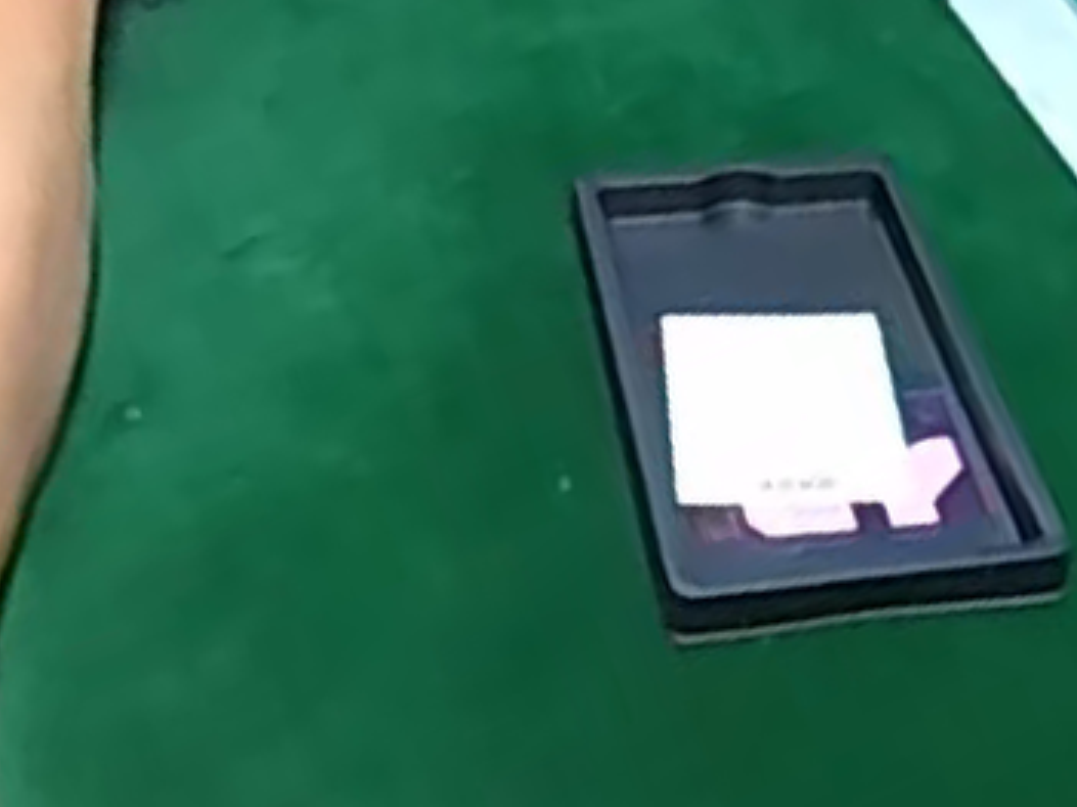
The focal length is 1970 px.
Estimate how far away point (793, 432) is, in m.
0.482
